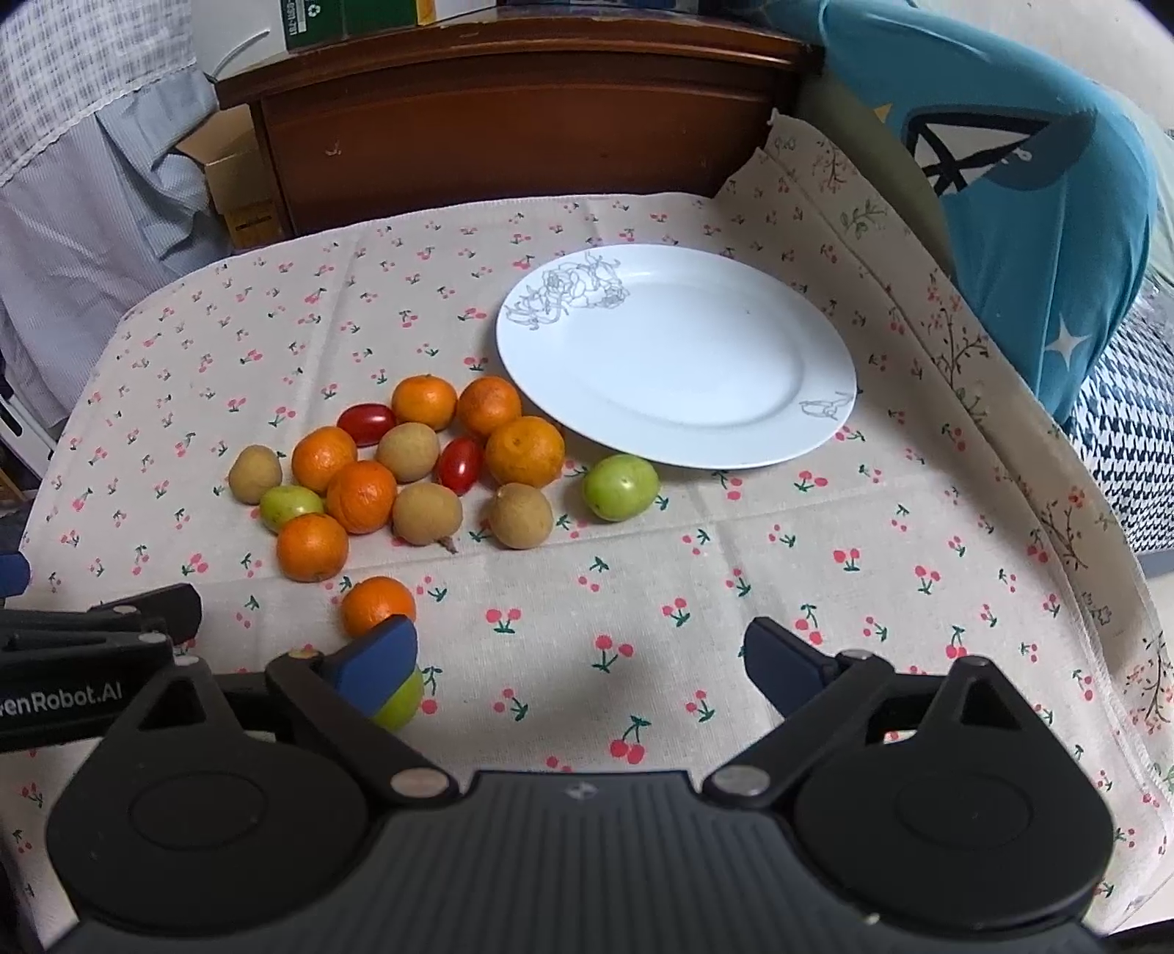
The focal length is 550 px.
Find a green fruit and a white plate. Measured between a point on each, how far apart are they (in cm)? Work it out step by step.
Green fruit: at (621, 485), depth ≈ 22.6 cm
White plate: at (666, 352), depth ≈ 30.0 cm
Difference in the image plane ≈ 8.3 cm
Depth difference = 30.0 − 22.6 = 7.4 cm
Distance = √(difference in the image plane² + depth difference²) = √(8.3² + 7.4²) = 11.1 cm
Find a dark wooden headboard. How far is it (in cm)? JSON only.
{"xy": [523, 100], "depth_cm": 35.1}
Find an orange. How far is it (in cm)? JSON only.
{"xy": [312, 544], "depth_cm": 20.2}
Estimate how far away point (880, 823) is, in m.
0.045
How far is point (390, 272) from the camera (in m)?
0.354
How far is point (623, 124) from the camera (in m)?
0.374
